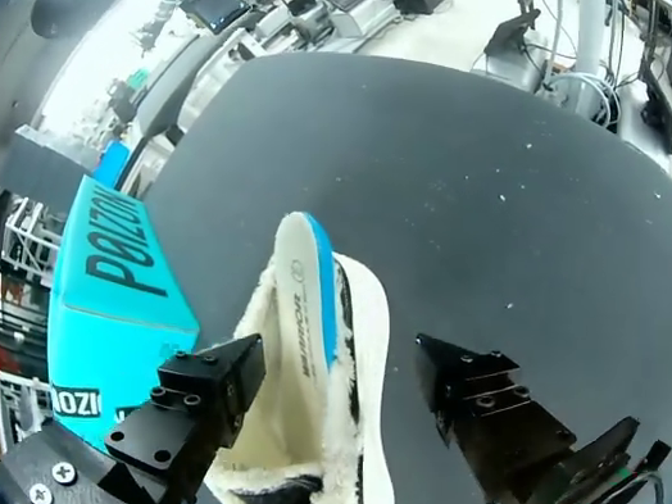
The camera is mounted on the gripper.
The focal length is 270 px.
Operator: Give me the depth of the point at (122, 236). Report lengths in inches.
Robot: 11.2
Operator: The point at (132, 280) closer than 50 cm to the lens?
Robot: yes
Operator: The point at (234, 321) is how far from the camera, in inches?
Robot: 9.2
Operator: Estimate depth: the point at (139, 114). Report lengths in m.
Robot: 1.151
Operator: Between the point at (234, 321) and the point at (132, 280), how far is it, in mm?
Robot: 128
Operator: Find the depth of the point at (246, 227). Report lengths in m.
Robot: 0.262
